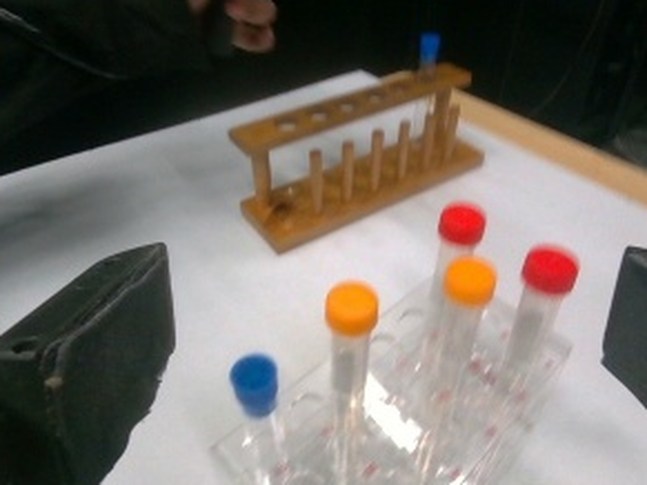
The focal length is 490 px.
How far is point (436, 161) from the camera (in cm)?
47.2
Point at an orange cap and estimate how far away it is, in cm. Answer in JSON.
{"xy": [352, 305], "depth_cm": 18.8}
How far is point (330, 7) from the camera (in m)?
1.41
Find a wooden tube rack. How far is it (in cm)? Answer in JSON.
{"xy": [296, 212], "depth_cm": 41.3}
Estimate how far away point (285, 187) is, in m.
0.44
